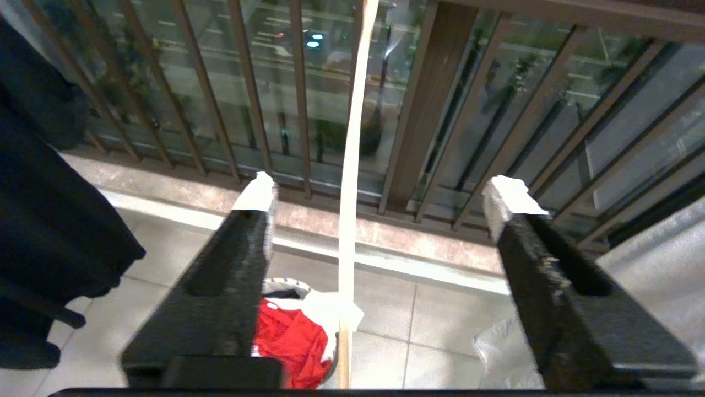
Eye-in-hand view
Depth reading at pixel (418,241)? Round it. 122 cm
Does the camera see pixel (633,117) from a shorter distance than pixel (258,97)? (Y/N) Y
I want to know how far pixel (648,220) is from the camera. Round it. 98 cm
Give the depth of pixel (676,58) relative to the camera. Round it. 61 cm
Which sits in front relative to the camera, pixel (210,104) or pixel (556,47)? pixel (556,47)
